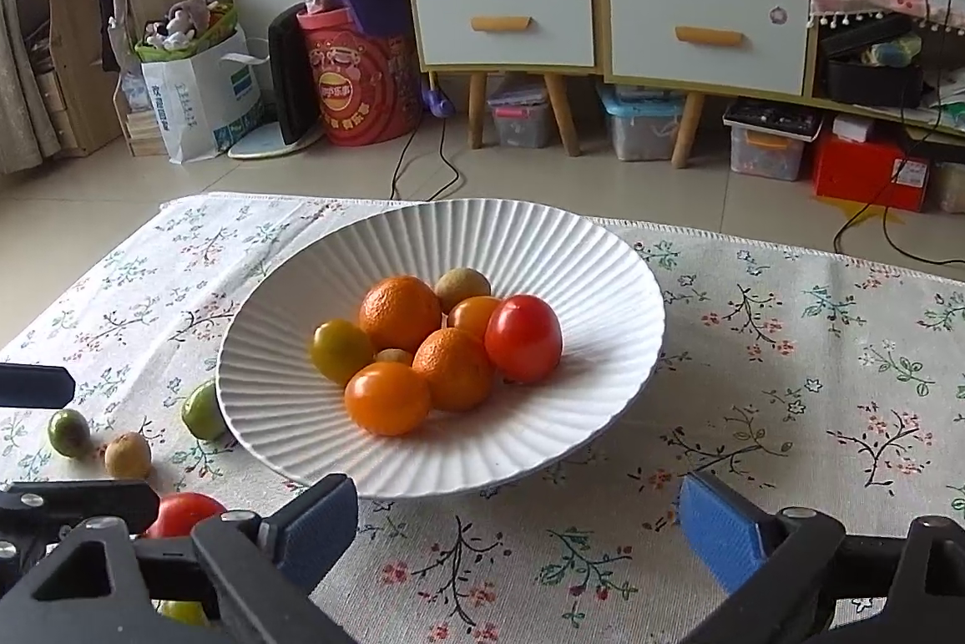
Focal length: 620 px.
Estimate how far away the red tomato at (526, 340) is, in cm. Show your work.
Actual size: about 3.5 cm
Edge pixels: (496, 310), (554, 368)
Apparent size = sqrt((554 - 496)^2 + (368 - 310)^2) = 82 px
Depth = focal length * actual size / apparent size = 620 * 3.5 / 82 = 26.5 cm
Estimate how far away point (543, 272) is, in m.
0.328
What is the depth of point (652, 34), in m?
0.996
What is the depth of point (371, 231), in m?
0.350
